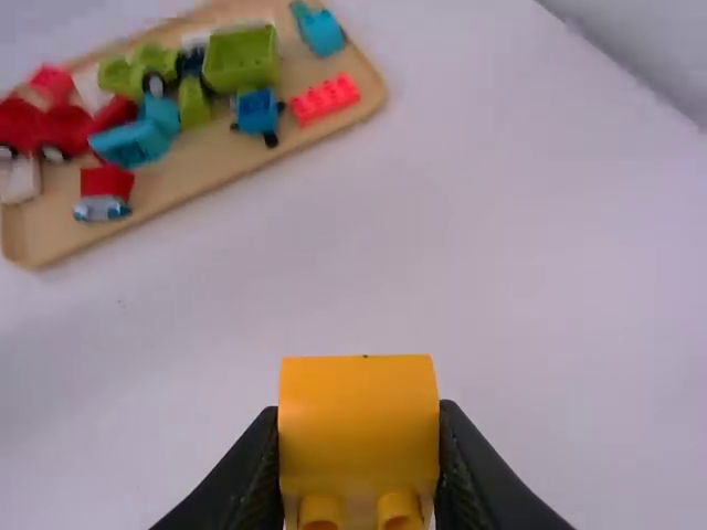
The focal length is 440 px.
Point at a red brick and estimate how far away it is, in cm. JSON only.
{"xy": [326, 97], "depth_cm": 40.7}
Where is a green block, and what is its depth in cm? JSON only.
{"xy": [240, 60], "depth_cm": 42.2}
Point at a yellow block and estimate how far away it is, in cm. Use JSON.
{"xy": [360, 425], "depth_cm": 8.3}
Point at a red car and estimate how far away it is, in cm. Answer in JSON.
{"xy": [62, 131], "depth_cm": 41.9}
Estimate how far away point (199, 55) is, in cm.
42.9
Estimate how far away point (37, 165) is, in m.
0.427
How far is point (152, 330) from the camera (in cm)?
33.6
